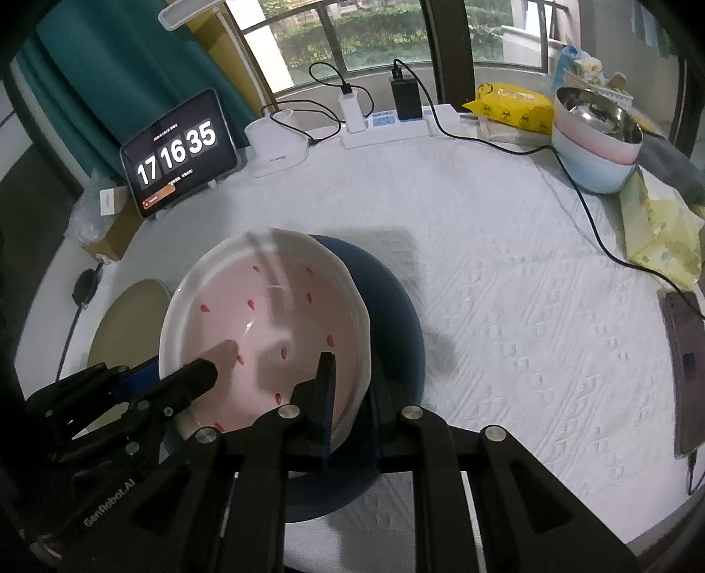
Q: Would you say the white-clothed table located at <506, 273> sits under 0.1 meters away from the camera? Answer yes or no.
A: no
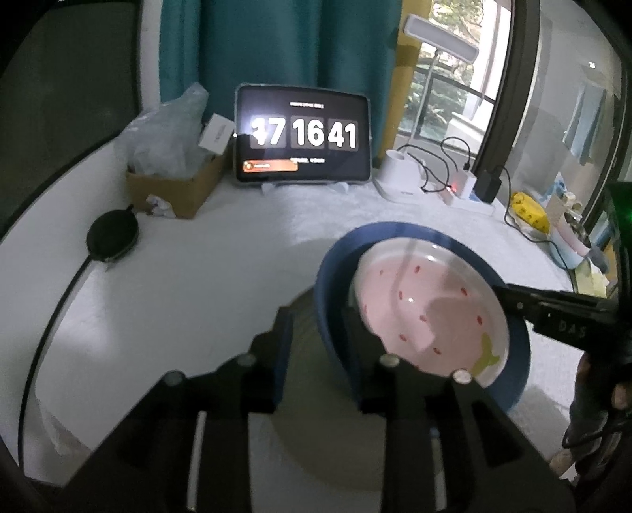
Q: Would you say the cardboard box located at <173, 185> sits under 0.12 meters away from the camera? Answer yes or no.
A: no
